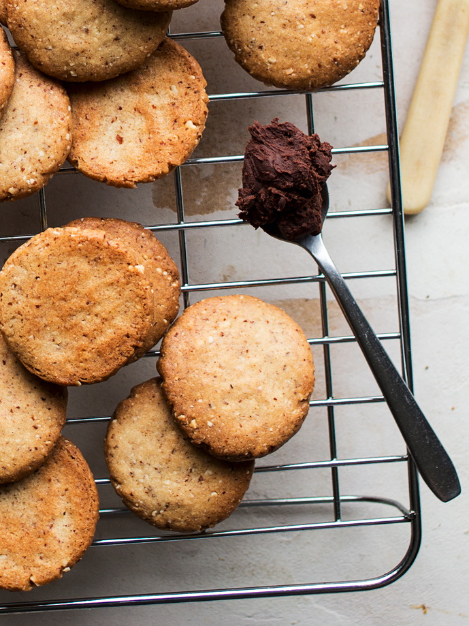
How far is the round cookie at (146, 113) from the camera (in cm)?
77.1
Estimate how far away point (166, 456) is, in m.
0.769
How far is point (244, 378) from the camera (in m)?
0.764
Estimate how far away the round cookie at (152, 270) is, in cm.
77.2
